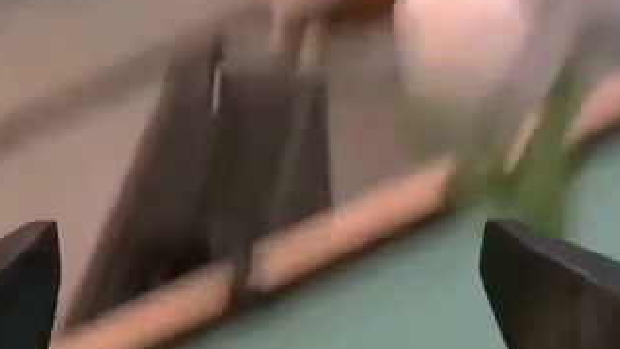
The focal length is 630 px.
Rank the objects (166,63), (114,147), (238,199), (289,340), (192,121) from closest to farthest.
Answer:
1. (289,340)
2. (238,199)
3. (192,121)
4. (114,147)
5. (166,63)

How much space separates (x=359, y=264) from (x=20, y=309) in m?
0.37

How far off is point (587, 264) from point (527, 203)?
1.294 ft

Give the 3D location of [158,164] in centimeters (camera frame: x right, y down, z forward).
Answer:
(-21.6, -1.4, 88.2)

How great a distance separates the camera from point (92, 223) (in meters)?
1.61

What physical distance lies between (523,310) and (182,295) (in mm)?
347

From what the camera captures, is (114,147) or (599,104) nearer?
(599,104)

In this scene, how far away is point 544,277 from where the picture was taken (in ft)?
0.31

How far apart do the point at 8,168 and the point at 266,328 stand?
1581 millimetres

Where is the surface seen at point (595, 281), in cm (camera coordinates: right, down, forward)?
(3.6, 1.3, 8.7)

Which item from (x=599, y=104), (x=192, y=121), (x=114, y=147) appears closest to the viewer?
(x=599, y=104)

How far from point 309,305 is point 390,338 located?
0.183 ft

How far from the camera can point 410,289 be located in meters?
0.44

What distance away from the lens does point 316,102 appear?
3.088 feet

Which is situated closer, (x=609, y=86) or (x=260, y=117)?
(x=609, y=86)

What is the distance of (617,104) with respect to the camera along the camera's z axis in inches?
20.67

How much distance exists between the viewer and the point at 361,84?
175.5cm

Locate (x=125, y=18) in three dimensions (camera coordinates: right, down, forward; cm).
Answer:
(-65.1, -55.1, 214.4)

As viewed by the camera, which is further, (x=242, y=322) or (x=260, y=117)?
(x=260, y=117)

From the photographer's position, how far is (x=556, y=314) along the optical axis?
0.307 feet

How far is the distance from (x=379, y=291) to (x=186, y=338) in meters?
0.13

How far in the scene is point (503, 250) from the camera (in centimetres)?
10.7

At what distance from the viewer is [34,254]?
90 millimetres
